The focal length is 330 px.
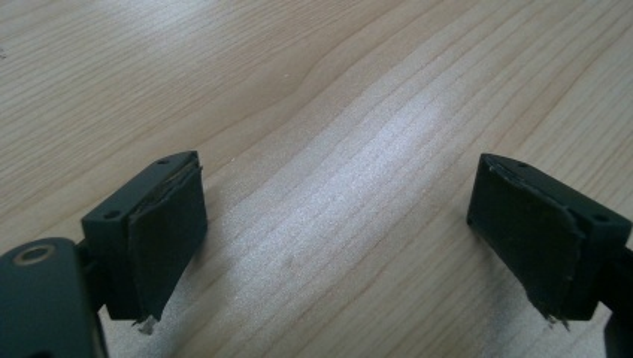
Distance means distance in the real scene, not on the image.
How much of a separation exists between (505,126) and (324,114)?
0.067m

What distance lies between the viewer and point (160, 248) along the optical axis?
0.234 feet

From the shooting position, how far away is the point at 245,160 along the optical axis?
0.111 metres

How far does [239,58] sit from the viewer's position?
5.06 inches

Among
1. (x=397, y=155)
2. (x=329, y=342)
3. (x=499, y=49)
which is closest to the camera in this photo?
(x=329, y=342)

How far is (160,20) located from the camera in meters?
0.136

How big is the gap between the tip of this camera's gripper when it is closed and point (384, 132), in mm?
24

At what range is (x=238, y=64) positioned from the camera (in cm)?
12.7

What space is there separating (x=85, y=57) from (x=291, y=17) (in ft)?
0.276

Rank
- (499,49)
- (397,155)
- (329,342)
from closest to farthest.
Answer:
(329,342)
(397,155)
(499,49)

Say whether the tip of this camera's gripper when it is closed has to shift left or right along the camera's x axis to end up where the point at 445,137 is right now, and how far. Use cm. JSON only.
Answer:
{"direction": "right", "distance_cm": 3.7}

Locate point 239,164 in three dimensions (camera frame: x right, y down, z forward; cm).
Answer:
(-2.6, -0.5, 11.0)

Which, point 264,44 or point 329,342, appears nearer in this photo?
point 329,342

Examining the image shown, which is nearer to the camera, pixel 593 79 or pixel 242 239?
pixel 242 239

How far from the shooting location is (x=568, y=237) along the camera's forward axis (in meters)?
0.062

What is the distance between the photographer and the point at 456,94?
4.89 inches

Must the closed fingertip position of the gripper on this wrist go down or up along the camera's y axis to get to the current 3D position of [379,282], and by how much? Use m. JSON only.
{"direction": "down", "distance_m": 0.029}

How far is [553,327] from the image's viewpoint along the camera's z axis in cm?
9.2

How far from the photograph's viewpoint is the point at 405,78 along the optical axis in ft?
0.416

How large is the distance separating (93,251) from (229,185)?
4.8 cm

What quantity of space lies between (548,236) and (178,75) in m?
0.128

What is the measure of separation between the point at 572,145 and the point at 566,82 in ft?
0.096

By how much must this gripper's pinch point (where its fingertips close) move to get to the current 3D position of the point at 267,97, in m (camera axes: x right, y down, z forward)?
(-0.028, -0.032, 0.010)

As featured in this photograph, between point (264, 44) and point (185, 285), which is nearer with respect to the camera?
point (185, 285)

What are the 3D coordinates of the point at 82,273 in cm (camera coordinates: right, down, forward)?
(-4.2, 1.7, 5.8)

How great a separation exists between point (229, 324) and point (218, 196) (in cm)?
3.9

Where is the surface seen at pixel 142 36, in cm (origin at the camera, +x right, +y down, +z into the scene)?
(-7.1, -5.9, 13.2)
